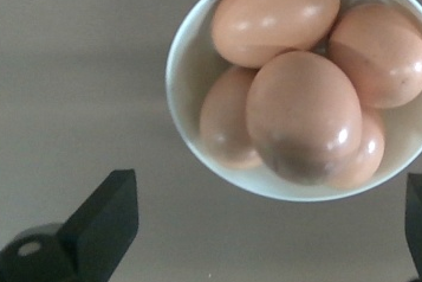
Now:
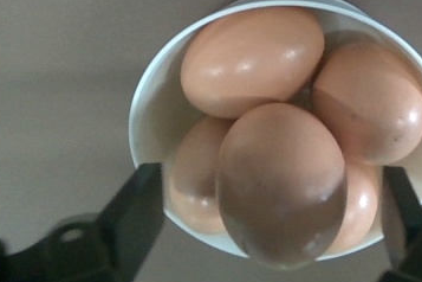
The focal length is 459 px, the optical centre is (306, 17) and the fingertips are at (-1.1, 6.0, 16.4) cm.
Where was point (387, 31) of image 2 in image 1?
out of view
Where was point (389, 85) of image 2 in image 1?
[398, 36]
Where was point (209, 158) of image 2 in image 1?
[236, 102]
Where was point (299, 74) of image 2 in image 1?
[318, 27]
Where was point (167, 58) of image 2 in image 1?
[199, 14]
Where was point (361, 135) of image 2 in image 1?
[373, 78]
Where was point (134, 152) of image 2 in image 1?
[170, 96]
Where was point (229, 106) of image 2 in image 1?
[255, 55]
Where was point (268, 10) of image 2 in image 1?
out of view
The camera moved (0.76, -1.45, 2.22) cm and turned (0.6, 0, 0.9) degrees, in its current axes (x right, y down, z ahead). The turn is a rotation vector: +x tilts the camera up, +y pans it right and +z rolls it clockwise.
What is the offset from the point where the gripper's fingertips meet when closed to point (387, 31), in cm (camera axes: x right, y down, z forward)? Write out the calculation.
Same point in image 1: out of view, so can't triangulate
Depth by eye ≈ 15.4 cm
Right of the camera = (x − centre x) × depth ÷ focal length = (387 − 306) × 15.4 ÷ 459 = 2.7 cm
Down from the camera = (y − centre y) × depth ÷ focal length = (31 − 17) × 15.4 ÷ 459 = 0.5 cm
Offset = (right, down, depth) − fingertips = (2.7, 0.5, 15.4) − (-1.1, 6.0, 16.4) = (3.8, -5.5, -1.0) cm
Between the fingers? no
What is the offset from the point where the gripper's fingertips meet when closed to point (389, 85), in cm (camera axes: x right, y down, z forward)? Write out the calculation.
Same point in image 1: (398, 36)
Lens distortion: small
With the camera's turn undone = (398, 36) rotated by (-0.6, 0, -0.9) degrees = (398, 39)
Disparity in y = 39 − 85 = -46 px
Pixels from centre = 39 − 17 = 22 px
Depth = (focal length × move down − pixels from centre × move ahead) ÷ disparity = (459 × (-1.45) − 22 × 2.22) ÷ (-46) = (-665.55 − 48.84) ÷ (-46) = -714.39 ÷ (-46) = 15.5 cm
Right of the camera = (x − centre x) × depth ÷ focal length = (389 − 306) × 15.5 ÷ 459 = 2.8 cm
Down from the camera = (y − centre y) × depth ÷ focal length = (85 − 17) × 15.5 ÷ 459 = 2.3 cm
Offset = (right, down, depth) − fingertips = (2.8, 2.3, 15.5) − (-1.1, 6.0, 16.4) = (3.9, -3.7, -0.9) cm
Between the fingers? no
